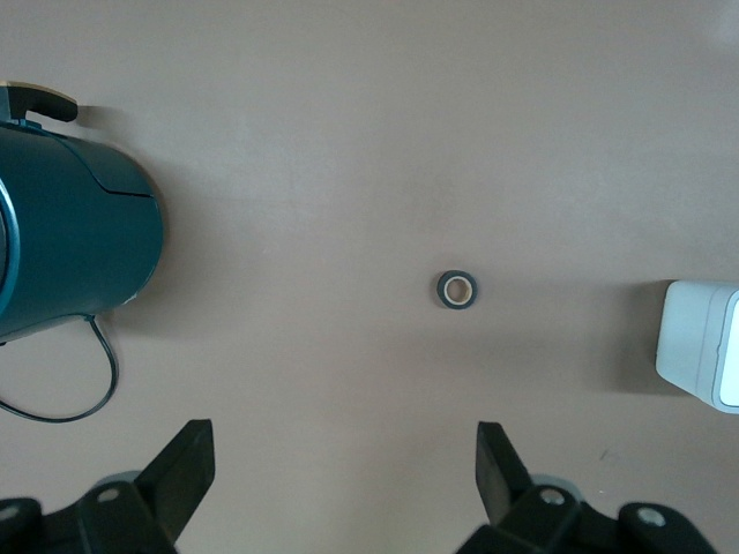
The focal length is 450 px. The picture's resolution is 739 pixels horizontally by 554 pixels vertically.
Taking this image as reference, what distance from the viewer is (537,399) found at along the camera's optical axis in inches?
25.25

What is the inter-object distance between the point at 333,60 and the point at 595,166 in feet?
1.236

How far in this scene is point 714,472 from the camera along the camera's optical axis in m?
0.655

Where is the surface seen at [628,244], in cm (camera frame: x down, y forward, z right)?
(-5.2, 61.2, 35.2)

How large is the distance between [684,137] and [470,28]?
32.1 centimetres

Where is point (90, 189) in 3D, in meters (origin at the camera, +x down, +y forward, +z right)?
(-0.096, 0.460, -0.293)

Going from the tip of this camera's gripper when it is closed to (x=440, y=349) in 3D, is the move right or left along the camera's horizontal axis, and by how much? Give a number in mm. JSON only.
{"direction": "right", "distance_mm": 105}

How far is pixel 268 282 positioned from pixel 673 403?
0.606 metres

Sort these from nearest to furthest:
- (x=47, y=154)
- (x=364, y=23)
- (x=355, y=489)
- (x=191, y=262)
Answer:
(x=47, y=154), (x=364, y=23), (x=191, y=262), (x=355, y=489)

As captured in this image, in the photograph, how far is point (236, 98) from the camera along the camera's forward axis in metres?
0.589

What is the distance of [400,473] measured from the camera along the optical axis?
0.657 metres

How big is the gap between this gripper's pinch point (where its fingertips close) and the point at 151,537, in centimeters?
8.4

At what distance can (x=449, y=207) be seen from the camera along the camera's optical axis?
0.607 metres

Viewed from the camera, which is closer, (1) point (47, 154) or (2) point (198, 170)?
(1) point (47, 154)

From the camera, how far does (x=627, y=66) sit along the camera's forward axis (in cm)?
58.3

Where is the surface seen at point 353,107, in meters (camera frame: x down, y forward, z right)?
(-0.230, 0.590, -0.025)

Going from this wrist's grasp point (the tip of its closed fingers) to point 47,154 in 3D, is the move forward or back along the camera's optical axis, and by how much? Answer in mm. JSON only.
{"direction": "forward", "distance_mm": 265}

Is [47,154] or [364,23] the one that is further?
[364,23]

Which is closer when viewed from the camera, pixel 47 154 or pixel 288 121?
pixel 47 154

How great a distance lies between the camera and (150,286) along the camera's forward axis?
622 mm

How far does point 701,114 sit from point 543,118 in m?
0.211

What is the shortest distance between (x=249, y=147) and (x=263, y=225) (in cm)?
10.6

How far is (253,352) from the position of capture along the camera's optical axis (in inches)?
24.94

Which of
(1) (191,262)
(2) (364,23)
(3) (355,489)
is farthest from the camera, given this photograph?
(3) (355,489)

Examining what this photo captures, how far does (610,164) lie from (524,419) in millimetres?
374

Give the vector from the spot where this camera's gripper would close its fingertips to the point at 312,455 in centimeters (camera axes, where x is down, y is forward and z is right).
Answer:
(19.2, 48.9, -7.9)

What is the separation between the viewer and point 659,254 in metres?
0.614
